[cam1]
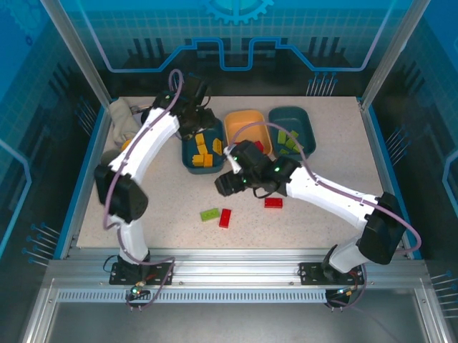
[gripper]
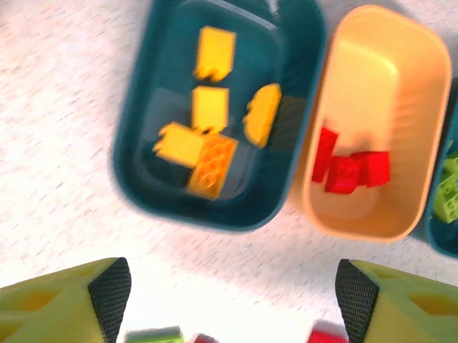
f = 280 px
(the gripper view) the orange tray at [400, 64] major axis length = 24.6 centimeters
